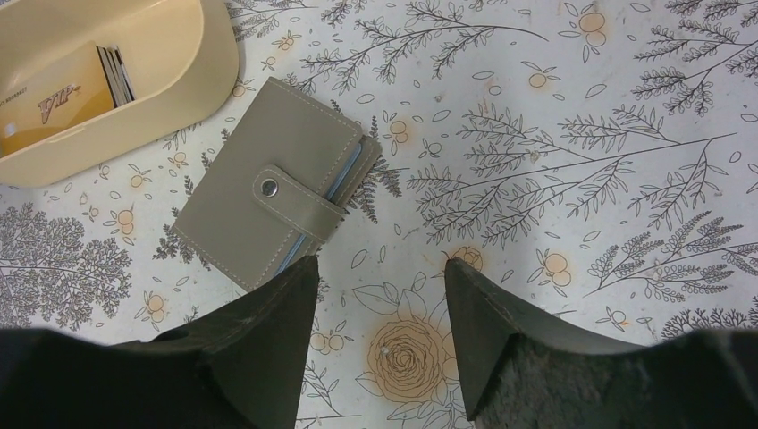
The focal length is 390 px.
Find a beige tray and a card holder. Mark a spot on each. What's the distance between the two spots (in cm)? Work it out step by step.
Beige tray: at (172, 36), depth ≈ 25.2 cm
Card holder: at (259, 205), depth ≈ 20.4 cm
Gap in the image plane ≈ 13.5 cm
Depth gap = 25.2 − 20.4 = 4.8 cm
Total distance = √(gap in the image plane² + depth gap²) = √(13.5² + 4.8²) = 14.3 cm
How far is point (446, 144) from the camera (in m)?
0.21
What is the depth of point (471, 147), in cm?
20.7
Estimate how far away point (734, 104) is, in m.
0.18
